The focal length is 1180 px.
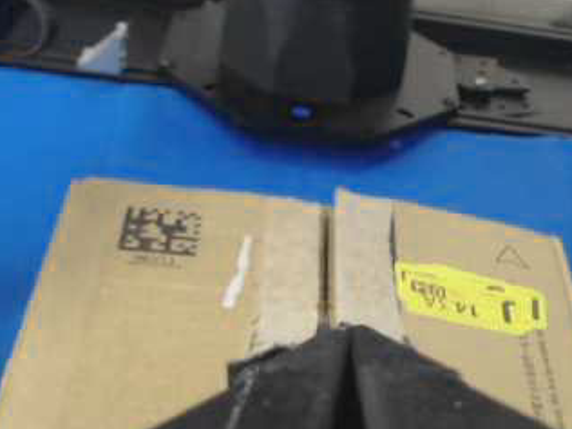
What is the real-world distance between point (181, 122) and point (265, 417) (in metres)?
0.662

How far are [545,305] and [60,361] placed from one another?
0.626 ft

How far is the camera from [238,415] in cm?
12.0

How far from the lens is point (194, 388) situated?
0.397 metres

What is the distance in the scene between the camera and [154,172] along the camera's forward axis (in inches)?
28.19

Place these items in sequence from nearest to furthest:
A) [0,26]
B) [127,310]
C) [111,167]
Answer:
[127,310], [0,26], [111,167]

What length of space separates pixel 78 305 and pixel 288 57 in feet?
1.212

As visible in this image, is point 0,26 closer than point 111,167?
Yes

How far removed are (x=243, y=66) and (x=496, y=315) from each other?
1.252ft

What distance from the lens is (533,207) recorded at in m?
0.737

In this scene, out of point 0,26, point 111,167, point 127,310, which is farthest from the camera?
point 111,167

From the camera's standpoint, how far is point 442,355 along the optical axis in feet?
1.384

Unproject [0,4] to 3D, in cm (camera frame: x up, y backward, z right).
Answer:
(8.3, -48.3, -11.3)

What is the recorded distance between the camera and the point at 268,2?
750 millimetres

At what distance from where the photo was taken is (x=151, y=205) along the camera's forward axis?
48.8 cm

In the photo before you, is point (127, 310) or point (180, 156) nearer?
point (127, 310)

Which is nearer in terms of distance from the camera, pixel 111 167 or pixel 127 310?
pixel 127 310

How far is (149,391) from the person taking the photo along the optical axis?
0.392m

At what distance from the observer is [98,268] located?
44.7 cm

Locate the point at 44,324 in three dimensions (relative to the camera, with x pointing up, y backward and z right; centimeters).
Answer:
(-3.9, -41.5, -8.4)

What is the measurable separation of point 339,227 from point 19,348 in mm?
141

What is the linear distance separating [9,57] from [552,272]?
0.462 meters

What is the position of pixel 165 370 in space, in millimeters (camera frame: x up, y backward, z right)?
(-53, -403, -41)
